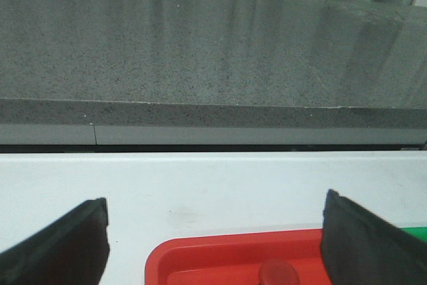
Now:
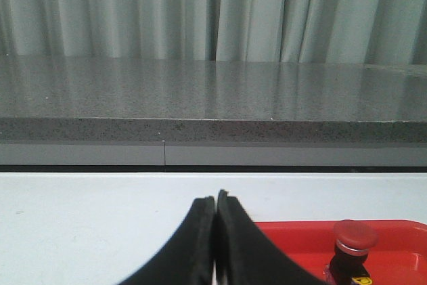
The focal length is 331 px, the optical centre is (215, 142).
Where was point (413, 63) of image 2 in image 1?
[375, 0]
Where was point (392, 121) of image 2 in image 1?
[339, 107]
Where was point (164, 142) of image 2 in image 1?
[92, 124]
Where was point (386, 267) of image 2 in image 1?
[308, 277]
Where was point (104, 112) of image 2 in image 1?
[15, 86]
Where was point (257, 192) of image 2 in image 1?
[195, 182]
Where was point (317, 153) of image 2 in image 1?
[261, 134]
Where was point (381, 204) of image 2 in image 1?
[314, 196]
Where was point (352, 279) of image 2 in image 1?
out of view
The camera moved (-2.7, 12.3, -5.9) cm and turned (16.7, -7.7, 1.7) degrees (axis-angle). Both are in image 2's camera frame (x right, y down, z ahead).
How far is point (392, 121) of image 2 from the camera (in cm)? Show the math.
Match in image 1: (339, 107)
Lens distortion: small
With the camera's turn undone = (339, 107) rotated by (-16.7, 7.7, -1.7) degrees = (395, 201)
Disparity in y = 201 - 121 = 80 px
Pixels from centre = 201 - 142 = 59 px
Depth = (focal length * move down - pixels from centre * move ahead) / disparity = (331 * 12.3 - 59 * (-5.9)) / 80 = (4071.3 - (-348.1)) / 80 = 4419.4 / 80 = 55.2 cm
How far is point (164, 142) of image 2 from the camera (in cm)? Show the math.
Match in image 1: (92, 124)
Lens distortion: small
With the camera's turn undone = (92, 124) rotated by (-16.7, 7.7, -1.7) degrees = (139, 224)
Disparity in y = 224 - 142 = 82 px
Pixels from centre = 224 - 142 = 82 px
Depth = (focal length * move down - pixels from centre * move ahead) / disparity = (331 * 12.3 - 82 * (-5.9)) / 82 = (4071.3 - (-483.8)) / 82 = 4555.1 / 82 = 55.6 cm
